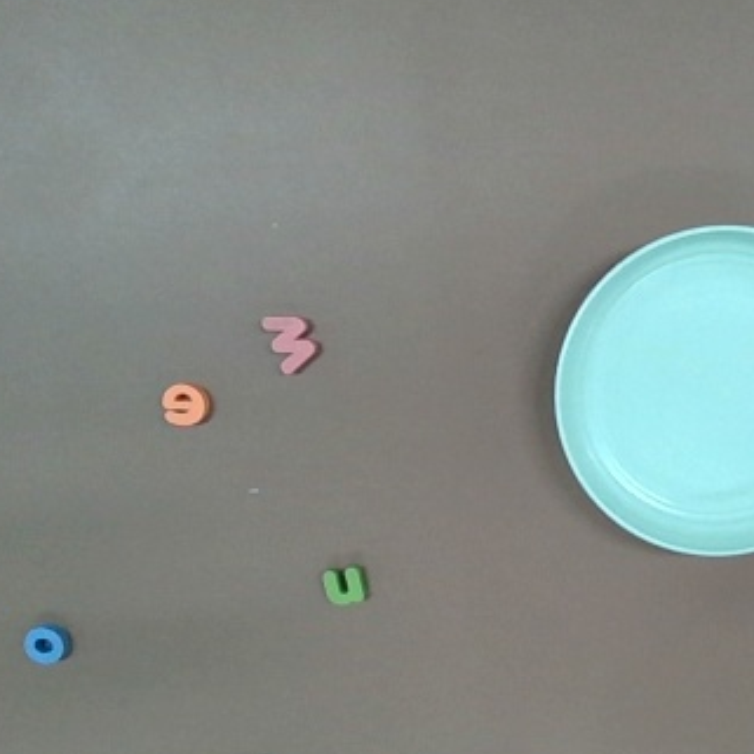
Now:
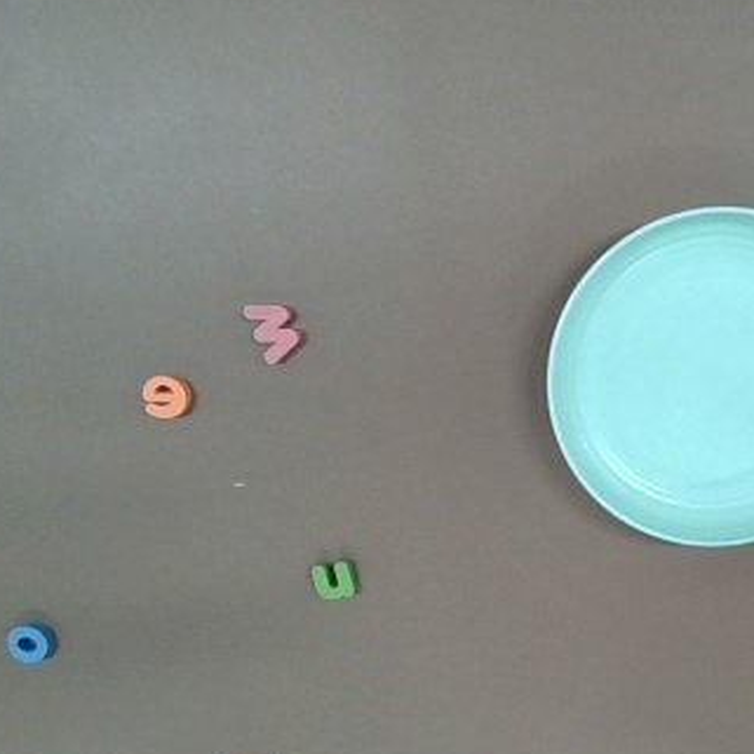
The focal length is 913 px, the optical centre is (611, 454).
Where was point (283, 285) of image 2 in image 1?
[300, 297]
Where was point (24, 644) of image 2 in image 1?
[41, 646]
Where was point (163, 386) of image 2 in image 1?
[182, 394]
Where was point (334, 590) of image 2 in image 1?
[344, 596]
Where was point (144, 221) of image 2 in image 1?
[168, 235]
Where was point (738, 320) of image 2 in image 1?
[741, 335]
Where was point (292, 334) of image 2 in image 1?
[308, 345]
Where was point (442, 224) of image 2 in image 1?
[456, 240]
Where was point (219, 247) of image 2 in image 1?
[240, 260]
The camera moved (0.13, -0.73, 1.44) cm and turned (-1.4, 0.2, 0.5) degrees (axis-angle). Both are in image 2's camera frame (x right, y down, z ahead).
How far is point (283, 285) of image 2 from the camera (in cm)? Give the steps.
In image 1: (300, 297)
Lens distortion: small
Without the rotation = (300, 297) rotated by (1.4, -0.2, -0.5) degrees = (294, 276)
Parallax in x = 294 − 283 = 11 px
Pixels from centre = 294 − 611 = -317 px
Depth = (focal length × move right − pixels from centre × move ahead) / parallax = (913 × 0.13 − (-317) × 1.44) / 11 = (118.69 − (-456.48)) / 11 = 575.17 / 11 = 52.3 cm
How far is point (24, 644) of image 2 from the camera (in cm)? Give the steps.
In image 1: (41, 646)
Lens distortion: too large to triangulate
Depth by eye ≈ 57.0 cm
